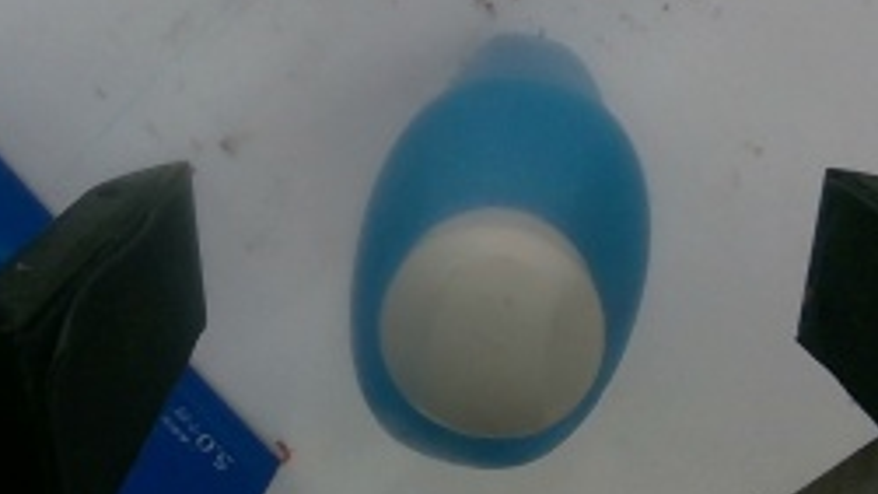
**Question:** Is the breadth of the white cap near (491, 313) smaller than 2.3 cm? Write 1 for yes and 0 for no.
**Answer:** 0

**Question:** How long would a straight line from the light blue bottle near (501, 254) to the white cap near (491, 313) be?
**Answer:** 0.9 cm

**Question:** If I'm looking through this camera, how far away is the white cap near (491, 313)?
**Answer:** 11.3 cm

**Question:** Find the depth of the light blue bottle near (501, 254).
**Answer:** 11.3 cm

